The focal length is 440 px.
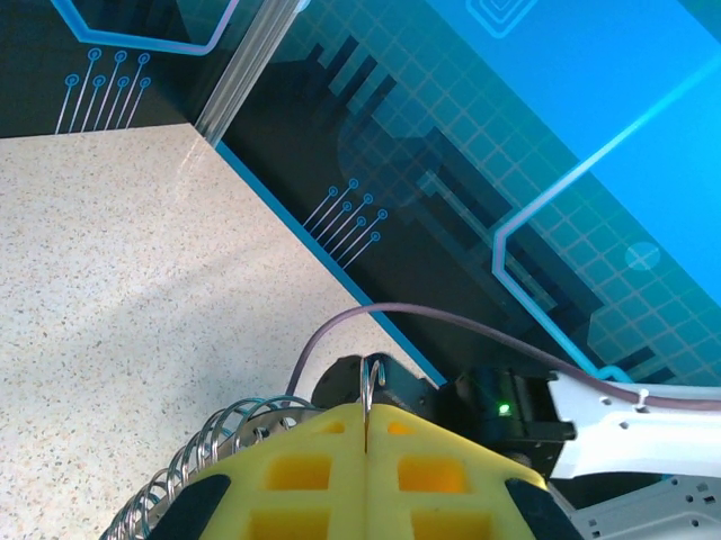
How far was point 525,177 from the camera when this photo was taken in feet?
2.119

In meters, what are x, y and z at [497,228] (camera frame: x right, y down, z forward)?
(0.215, -0.063, 0.689)

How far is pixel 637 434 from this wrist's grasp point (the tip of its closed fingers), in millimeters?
286

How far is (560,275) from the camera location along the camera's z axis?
67.5cm

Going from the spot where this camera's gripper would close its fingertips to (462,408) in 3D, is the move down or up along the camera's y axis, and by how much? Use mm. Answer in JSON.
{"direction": "down", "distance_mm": 71}

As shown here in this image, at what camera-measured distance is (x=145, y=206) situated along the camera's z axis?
0.601m

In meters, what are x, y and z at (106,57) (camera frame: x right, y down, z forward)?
(-0.320, -0.267, 0.547)

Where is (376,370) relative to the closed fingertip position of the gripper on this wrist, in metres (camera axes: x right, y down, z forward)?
(0.010, 0.035, 0.205)

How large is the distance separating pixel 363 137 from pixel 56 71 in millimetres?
421

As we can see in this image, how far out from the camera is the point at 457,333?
30.63 inches

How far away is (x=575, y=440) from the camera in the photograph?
0.290m

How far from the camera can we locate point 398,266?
782 millimetres

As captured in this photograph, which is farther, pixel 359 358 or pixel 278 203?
pixel 278 203

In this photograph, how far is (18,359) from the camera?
0.392 metres

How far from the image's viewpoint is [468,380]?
1.108 ft

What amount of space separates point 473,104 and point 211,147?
45.7cm

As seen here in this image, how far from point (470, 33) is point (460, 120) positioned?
118 millimetres

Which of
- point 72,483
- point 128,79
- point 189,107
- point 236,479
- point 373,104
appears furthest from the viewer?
point 189,107

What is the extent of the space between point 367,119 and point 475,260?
290 millimetres

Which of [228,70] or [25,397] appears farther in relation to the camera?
[228,70]

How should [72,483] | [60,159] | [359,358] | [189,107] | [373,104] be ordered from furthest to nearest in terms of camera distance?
[189,107] > [373,104] > [60,159] > [72,483] > [359,358]

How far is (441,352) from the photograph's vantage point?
805 millimetres

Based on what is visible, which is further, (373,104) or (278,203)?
(278,203)

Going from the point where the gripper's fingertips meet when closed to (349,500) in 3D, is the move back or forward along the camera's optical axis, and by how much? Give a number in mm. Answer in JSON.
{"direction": "back", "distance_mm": 35}

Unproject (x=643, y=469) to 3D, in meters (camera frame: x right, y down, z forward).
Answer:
(0.200, 0.142, 0.306)

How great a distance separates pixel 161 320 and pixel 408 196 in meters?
0.422

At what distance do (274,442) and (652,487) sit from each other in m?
0.490
